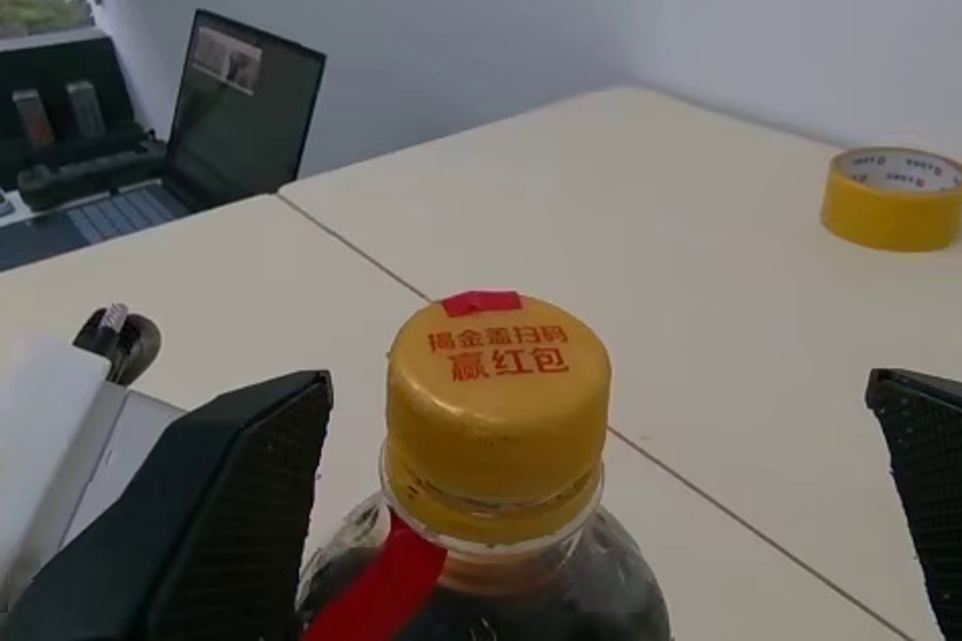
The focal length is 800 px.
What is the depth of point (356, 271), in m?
0.481
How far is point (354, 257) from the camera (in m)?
0.496
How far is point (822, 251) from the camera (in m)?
0.498
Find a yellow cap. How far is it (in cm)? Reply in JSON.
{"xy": [499, 379], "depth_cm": 8.3}
